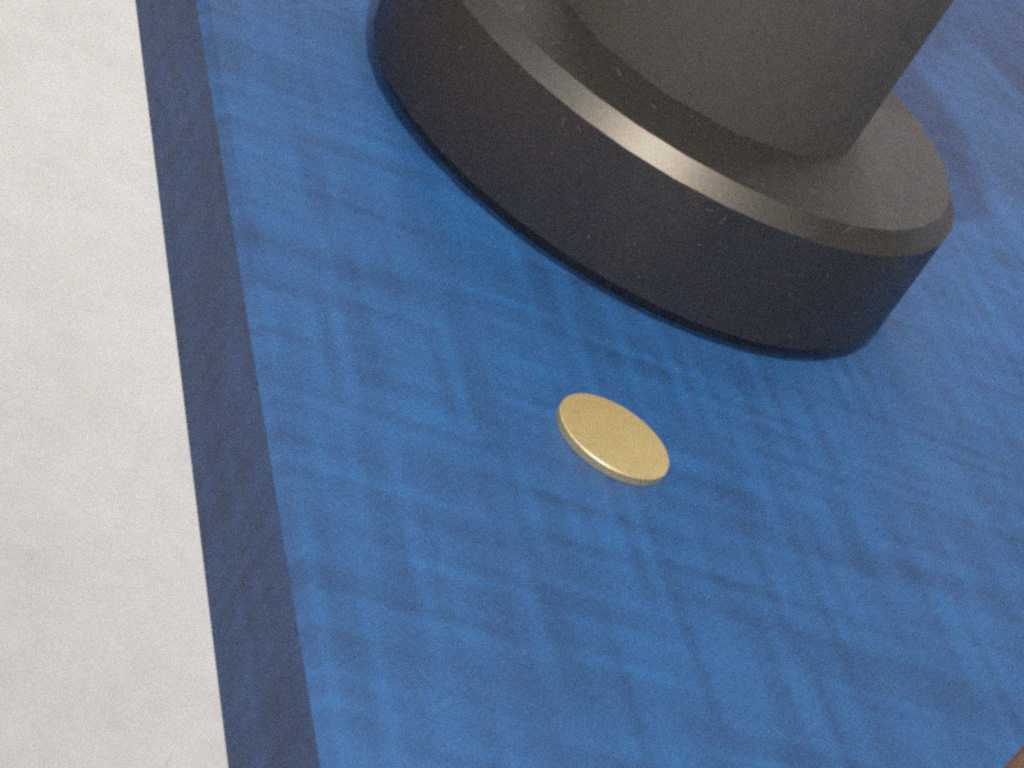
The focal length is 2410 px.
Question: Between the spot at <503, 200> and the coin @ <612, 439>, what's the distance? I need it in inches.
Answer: about 2.8 in

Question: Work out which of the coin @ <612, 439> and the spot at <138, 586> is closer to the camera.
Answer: the coin @ <612, 439>

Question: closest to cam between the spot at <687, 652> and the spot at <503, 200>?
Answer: the spot at <687, 652>

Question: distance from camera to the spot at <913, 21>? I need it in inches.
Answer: about 20.2 in

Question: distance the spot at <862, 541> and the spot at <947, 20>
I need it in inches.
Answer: about 14.1 in

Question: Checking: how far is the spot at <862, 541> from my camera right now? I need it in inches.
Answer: about 18.8 in

